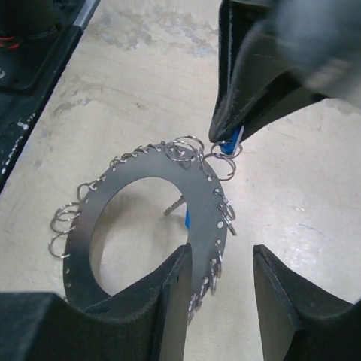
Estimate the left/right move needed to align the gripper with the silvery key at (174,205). left by 43 millimeters
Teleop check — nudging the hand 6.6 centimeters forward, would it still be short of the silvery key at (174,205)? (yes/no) yes
